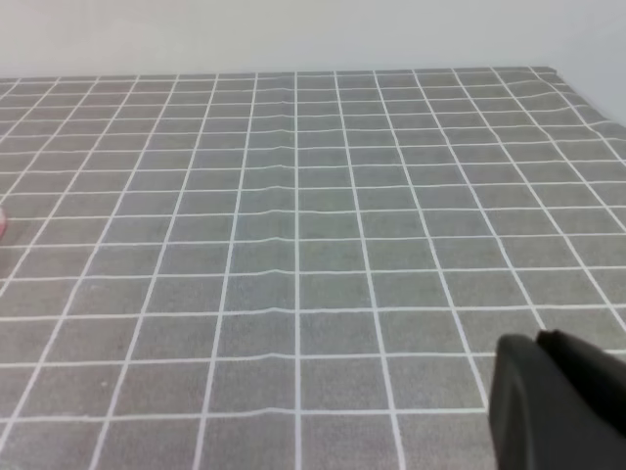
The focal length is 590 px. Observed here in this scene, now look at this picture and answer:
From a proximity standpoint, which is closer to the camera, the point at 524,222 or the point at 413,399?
the point at 413,399

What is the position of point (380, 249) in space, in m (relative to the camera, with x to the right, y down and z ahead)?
(0.054, -0.002, 0.406)

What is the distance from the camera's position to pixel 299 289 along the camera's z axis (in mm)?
372

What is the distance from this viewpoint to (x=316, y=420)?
28.9 cm

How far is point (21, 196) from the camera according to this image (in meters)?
0.484

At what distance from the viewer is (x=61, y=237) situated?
1.421 feet

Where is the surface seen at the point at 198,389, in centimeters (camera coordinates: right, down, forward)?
(-5.4, 7.0, 30.7)

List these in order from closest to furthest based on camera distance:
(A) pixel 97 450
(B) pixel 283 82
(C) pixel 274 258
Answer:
1. (A) pixel 97 450
2. (C) pixel 274 258
3. (B) pixel 283 82

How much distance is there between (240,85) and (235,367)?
43.6cm

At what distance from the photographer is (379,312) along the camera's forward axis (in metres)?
0.353

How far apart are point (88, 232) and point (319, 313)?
7.62 inches

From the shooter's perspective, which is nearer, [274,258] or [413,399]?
[413,399]

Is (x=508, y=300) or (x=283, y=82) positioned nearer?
(x=508, y=300)

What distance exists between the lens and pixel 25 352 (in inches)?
13.06

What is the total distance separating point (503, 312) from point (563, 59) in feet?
1.608

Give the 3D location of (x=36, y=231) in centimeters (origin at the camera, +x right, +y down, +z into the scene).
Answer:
(-19.5, -1.5, 44.1)

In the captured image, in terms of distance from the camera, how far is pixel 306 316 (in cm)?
35.1

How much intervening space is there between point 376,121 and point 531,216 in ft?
0.665

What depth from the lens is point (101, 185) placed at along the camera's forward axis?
49.4 centimetres

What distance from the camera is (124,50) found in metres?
0.717

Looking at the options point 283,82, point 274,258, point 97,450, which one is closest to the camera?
point 97,450

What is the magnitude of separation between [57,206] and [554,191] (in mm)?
388

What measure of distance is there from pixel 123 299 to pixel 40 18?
482 mm
